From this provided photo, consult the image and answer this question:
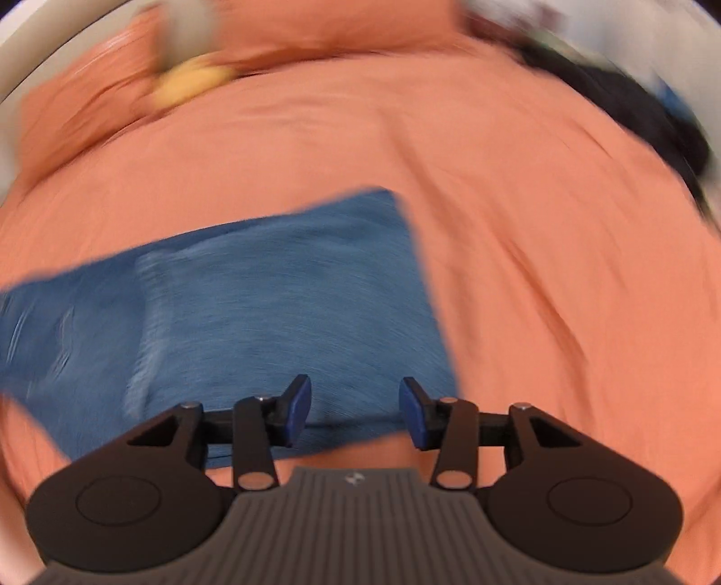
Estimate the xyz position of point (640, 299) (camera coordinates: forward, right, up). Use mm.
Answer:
(271, 315, -2)

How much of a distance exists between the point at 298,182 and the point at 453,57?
61.4 centimetres

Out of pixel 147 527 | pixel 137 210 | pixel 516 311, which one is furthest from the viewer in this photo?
pixel 137 210

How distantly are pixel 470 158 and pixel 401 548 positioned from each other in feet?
1.513

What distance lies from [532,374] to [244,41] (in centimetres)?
95.0

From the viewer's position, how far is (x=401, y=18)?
63.4 cm

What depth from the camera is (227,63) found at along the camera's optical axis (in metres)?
0.683

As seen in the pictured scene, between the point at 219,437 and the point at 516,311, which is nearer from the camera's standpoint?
the point at 219,437

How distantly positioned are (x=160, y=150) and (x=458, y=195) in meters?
0.574

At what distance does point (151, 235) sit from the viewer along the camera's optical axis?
15.48 inches

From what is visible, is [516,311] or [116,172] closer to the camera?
[516,311]

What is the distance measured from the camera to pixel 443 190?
0.377 m

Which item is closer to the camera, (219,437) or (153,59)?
(219,437)

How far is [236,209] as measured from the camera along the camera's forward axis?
0.397 metres

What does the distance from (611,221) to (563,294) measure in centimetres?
18.2

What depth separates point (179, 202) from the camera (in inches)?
16.95

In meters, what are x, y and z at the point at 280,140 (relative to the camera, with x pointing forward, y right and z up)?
(0.482, -0.120, 0.251)

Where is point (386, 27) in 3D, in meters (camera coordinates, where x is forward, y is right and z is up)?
(0.645, 0.079, 0.694)

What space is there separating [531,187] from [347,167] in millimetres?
245

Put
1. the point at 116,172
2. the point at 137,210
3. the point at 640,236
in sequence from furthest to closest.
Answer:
1. the point at 116,172
2. the point at 137,210
3. the point at 640,236

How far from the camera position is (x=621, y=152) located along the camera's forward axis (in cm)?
41.3

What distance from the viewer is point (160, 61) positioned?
66.4cm

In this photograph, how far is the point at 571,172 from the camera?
389mm
